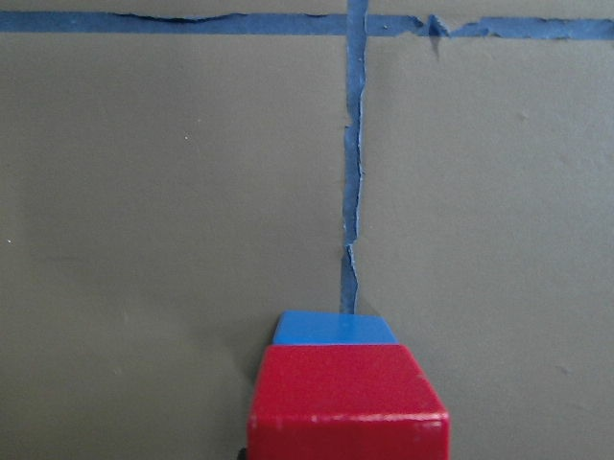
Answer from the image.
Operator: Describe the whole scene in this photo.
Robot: A red block is at the bottom of the view, with part of a blue block showing just beyond it. They are on a plain grey surface marked with strips of worn, torn blue tape. One strip runs across the top and another runs down toward the blocks.
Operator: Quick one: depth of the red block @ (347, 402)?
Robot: About 12.9 cm.
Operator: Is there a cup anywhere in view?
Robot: No, there is no cup in view.
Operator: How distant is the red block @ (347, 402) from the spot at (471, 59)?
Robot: About 16.9 cm.
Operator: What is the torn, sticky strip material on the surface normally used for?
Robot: Masking or marking out areas
